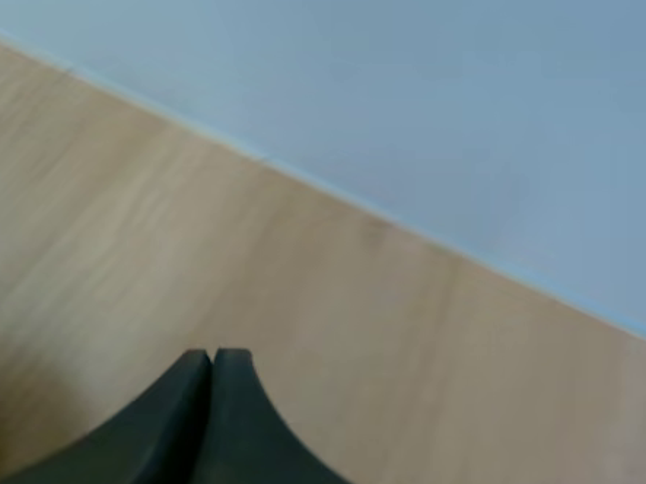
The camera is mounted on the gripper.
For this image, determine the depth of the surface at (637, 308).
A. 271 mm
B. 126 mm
A. 271 mm
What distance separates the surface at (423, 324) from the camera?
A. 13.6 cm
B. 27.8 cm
B. 27.8 cm
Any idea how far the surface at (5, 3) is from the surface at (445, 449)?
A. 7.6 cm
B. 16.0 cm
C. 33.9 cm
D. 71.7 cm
C. 33.9 cm
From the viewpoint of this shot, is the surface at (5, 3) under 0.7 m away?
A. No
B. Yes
B. Yes
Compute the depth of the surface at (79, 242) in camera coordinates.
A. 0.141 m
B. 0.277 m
B. 0.277 m
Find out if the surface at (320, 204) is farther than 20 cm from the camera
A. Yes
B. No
A. Yes
